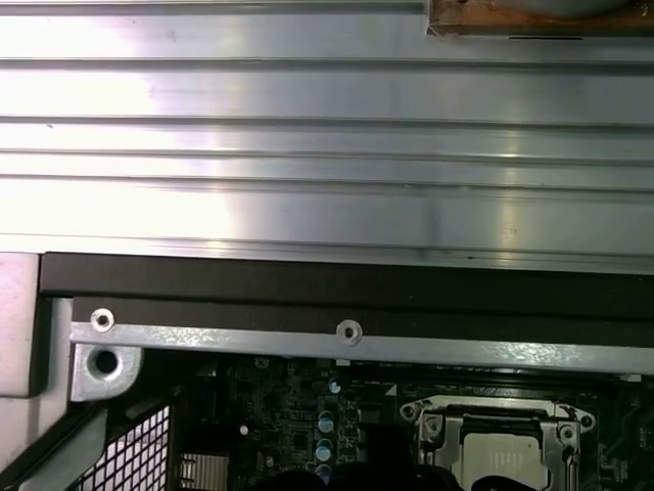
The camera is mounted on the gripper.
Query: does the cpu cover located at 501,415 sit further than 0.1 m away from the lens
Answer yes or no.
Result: yes
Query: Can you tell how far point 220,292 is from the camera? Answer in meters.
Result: 0.080 m
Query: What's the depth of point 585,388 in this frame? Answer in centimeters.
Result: 21.4 cm
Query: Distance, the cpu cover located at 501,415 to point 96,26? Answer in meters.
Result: 0.345 m
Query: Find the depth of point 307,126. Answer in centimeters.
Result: 26.1 cm
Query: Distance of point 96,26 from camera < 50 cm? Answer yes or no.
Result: yes
